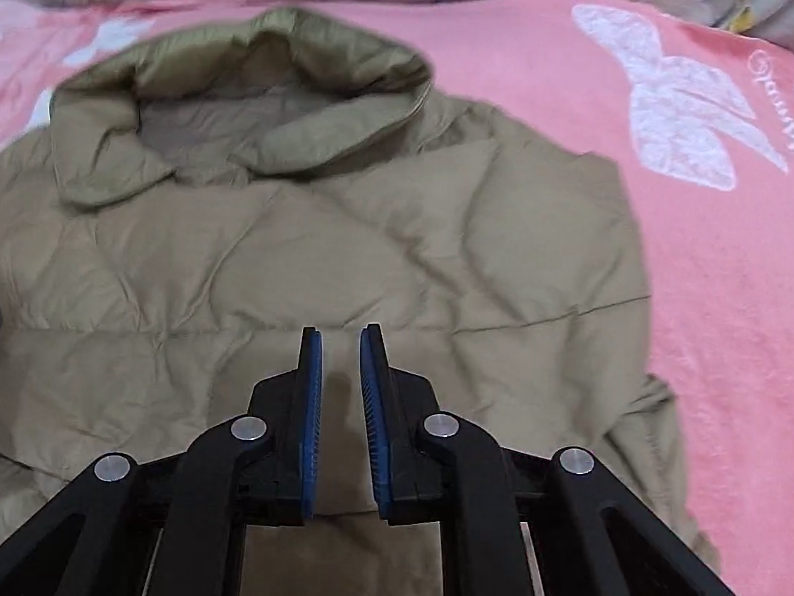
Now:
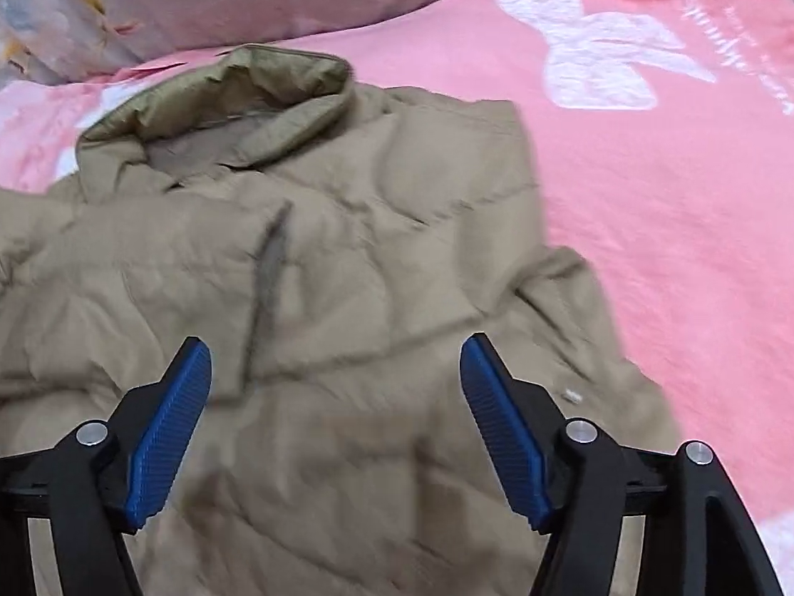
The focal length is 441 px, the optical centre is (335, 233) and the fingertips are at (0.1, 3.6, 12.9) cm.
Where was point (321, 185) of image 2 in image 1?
[384, 227]
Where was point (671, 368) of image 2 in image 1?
[720, 517]
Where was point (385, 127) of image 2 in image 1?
[476, 167]
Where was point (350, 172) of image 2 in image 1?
[426, 220]
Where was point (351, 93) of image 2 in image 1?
[422, 101]
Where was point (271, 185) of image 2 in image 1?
[312, 209]
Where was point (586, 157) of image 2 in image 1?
[672, 244]
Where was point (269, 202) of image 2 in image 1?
[315, 240]
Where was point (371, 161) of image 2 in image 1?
[456, 211]
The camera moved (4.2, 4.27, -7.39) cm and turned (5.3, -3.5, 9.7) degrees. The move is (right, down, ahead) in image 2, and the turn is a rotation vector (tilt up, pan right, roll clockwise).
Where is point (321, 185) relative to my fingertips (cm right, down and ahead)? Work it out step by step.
In image 1: (384, 227)
Lens distortion: small
With the camera's turn undone = (384, 227) rotated by (-5.3, 3.5, -9.7) degrees = (413, 257)
Parallax in x = 413 - 321 = 92 px
Pixels from centre = 413 - 335 = 78 px
Depth = (focal length * move right - pixels from centre * move ahead) / parallax = (441 * 4.2 - 78 * (-7.39)) / 92 = (1852.2 - (-576.42)) / 92 = 2428.62 / 92 = 26.4 cm
Right of the camera = (x - centre x) * depth / focal length = (321 - 335) * 26.4 / 441 = -0.8 cm
Down from the camera = (y - centre y) * depth / focal length = (185 - 233) * 26.4 / 441 = -2.9 cm
From the fingertips = (right, down, depth) - fingertips = (-0.8, -2.9, 26.4) - (0.1, 3.6, 12.9) = (-0.9, -6.5, 13.5) cm
If I closed now, would that point be between the fingertips? no
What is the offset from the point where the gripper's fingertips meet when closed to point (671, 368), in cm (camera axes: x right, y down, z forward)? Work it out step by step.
In image 1: (720, 517)
Lens distortion: too large to triangulate
Depth ~ 16.1 cm
Right of the camera ~ 16.3 cm
Down from the camera ~ 6.6 cm
From the fingertips = (right, down, depth) - fingertips = (16.3, 6.6, 16.1) - (0.1, 3.6, 12.9) = (16.2, 3.0, 3.2) cm
If I closed now, would that point be between the fingertips? no
